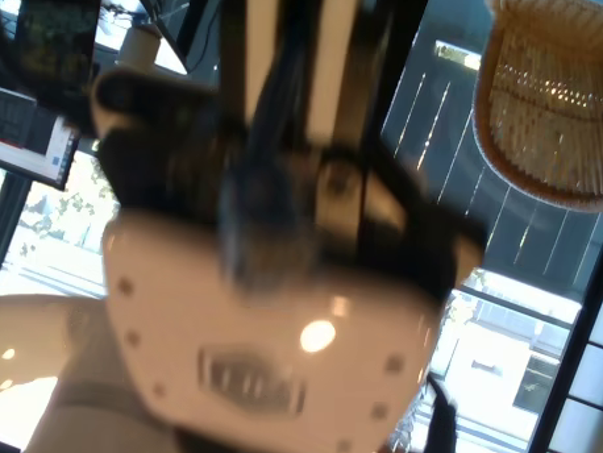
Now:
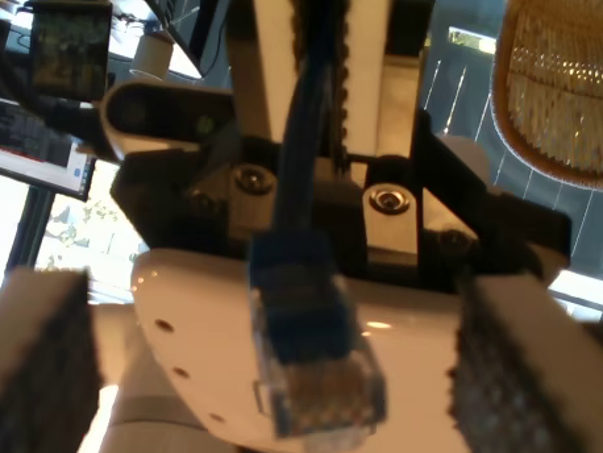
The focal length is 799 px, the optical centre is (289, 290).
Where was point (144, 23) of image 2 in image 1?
[132, 15]
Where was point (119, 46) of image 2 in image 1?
[105, 37]
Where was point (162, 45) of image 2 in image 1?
[149, 38]
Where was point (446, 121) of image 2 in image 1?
[428, 135]
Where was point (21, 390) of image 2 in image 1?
on the gripper
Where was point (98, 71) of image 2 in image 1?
[83, 61]
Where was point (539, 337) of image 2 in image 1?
moved
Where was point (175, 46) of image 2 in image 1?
[162, 41]
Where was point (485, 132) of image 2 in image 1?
[465, 147]
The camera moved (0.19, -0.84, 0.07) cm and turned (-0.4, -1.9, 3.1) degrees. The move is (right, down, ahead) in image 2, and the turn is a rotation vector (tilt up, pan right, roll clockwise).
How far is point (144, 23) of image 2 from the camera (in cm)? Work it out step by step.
In image 1: (132, 15)
Lens distortion: small
Corrected for the turn = (132, 15) rotated by (0.4, 1.9, -3.1) degrees = (144, 19)
Parallax in y = 19 − 23 = -4 px, too small to triangulate
Estimated depth ≈ 185.1 cm
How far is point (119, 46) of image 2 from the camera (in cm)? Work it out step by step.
In image 1: (105, 37)
Lens distortion: small
Corrected for the turn = (105, 37) rotated by (0.4, 1.9, -3.1) degrees = (119, 42)
Parallax in y = 42 − 46 = -4 px, too small to triangulate
Estimated depth ≈ 201.2 cm
